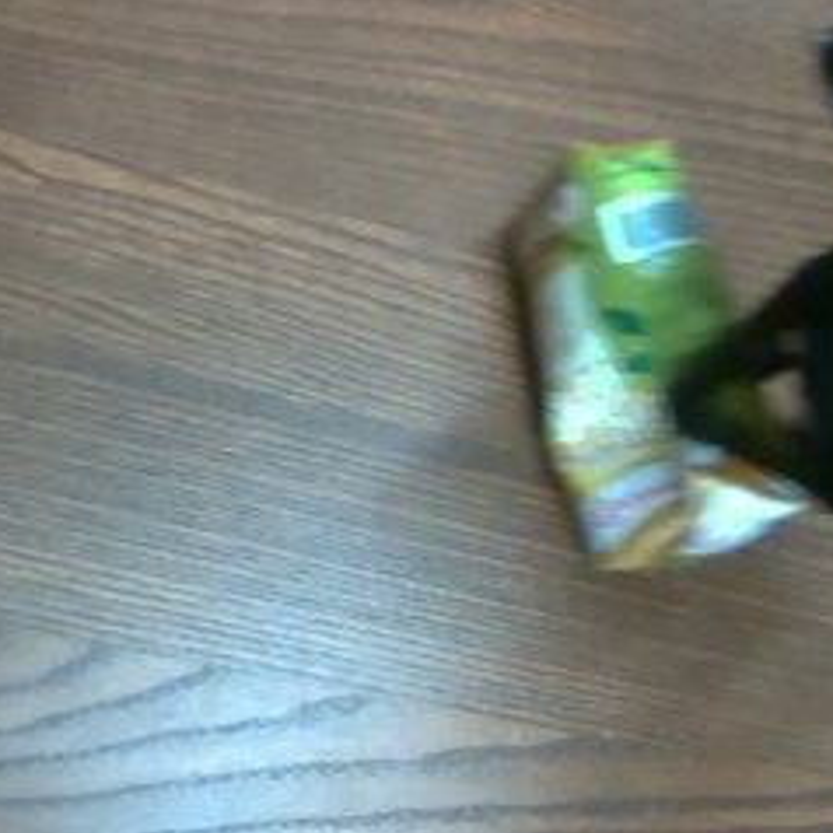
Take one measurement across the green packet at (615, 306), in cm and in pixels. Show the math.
Real size ≈ 14.0 cm
Edges: (564, 157), (702, 554)
Apparent size = √((702 − 564)² + (554 − 157)²) = 420 px
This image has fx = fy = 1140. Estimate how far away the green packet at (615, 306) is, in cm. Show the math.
Depth = focal length × real size ÷ apparent size = 1140 × 14.0 ÷ 420 = 38.0 cm
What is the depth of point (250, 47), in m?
0.408
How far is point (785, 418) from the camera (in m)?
0.338
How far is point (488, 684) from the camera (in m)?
0.362
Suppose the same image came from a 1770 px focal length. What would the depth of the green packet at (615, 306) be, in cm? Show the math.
Depth = focal length × real size ÷ apparent size = 1770 × 14.0 ÷ 420 = 59.0 cm
